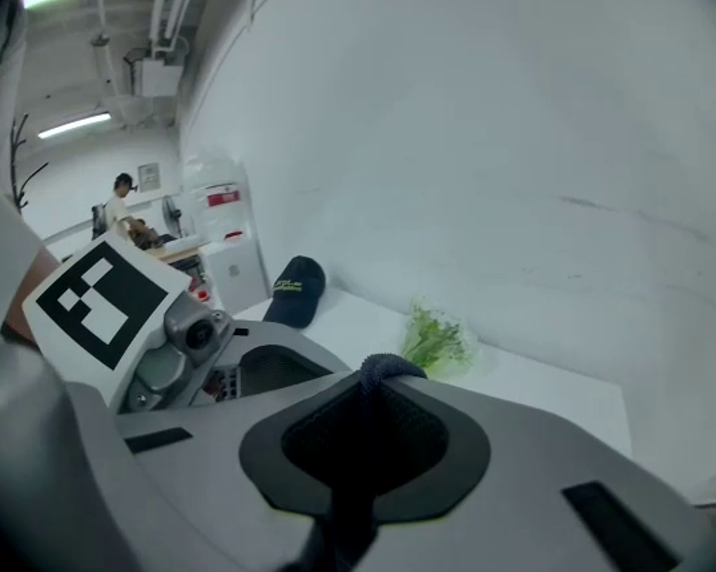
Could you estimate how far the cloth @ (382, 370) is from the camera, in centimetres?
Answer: About 10.2 cm.
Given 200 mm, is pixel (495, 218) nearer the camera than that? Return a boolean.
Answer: False
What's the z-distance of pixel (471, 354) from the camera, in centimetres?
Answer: About 31.6 cm.
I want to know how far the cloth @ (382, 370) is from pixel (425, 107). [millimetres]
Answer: About 465 mm.
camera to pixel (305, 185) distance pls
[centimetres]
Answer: About 62.8 cm.
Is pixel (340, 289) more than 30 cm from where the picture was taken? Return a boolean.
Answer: True
